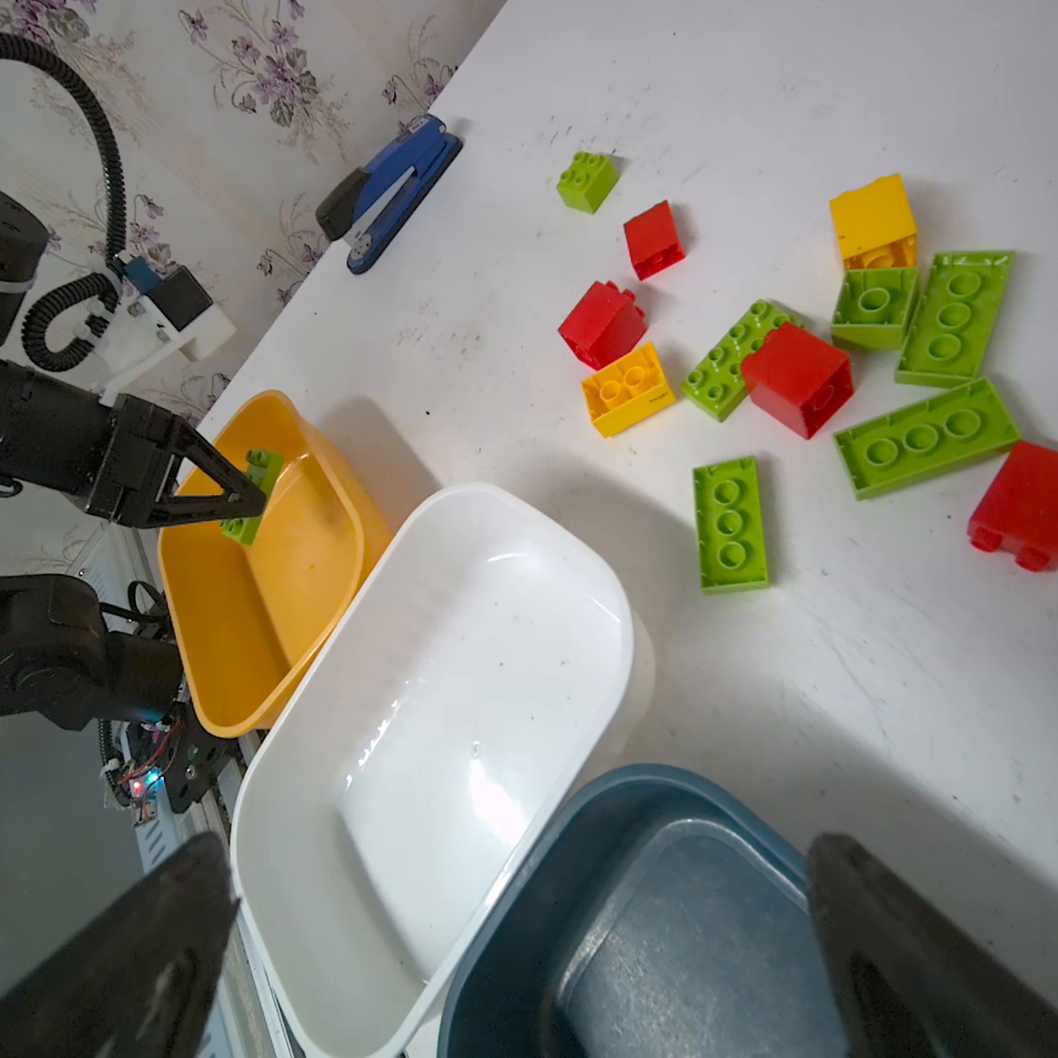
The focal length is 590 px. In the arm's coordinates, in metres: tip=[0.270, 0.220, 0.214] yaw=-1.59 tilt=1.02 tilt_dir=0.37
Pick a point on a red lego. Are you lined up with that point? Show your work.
Red lego: at (1046, 490)
Spot straight below the gripper: (754, 837)
Offset right in the picture: about 0.131 m
Offset up in the picture: about 0.115 m
Picture right, in the arm's axes = (cos(yaw), sin(yaw)) = (cos(-1.59), sin(-1.59)) = (-0.019, -1.000)
Picture up, in the arm's axes = (-sin(yaw), cos(yaw)) = (1.000, -0.019)
Move = offset right * picture right + offset up * picture up = 0.131 * (-0.019, -1.000) + 0.115 * (1.000, -0.019) = (0.113, -0.133) m
Target = tip + move = (0.270, 0.220) + (0.113, -0.133) = (0.383, 0.087) m
Length of the move = sqrt(0.113^2 + (-0.133)^2) = 0.175 m
Lined up (within 0.02 m)? 0.175 >= 0.02, so no
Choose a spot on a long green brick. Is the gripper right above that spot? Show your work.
Long green brick: at (957, 428)
Spot straight below the gripper: (754, 837)
Offset right in the picture: about 0.113 m
Offset up in the picture: about 0.152 m
Picture right, in the arm's axes = (cos(yaw), sin(yaw)) = (cos(-1.59), sin(-1.59)) = (-0.019, -1.000)
Picture up, in the arm's axes = (-sin(yaw), cos(yaw)) = (1.000, -0.019)
Move = offset right * picture right + offset up * picture up = 0.113 * (-0.019, -1.000) + 0.152 * (1.000, -0.019) = (0.150, -0.116) m
Target = tip + move = (0.270, 0.220) + (0.150, -0.116) = (0.420, 0.104) m
Length of the move = sqrt(0.150^2 + (-0.116)^2) = 0.190 m
Lined up (within 0.02 m)? 0.190 >= 0.02, so no
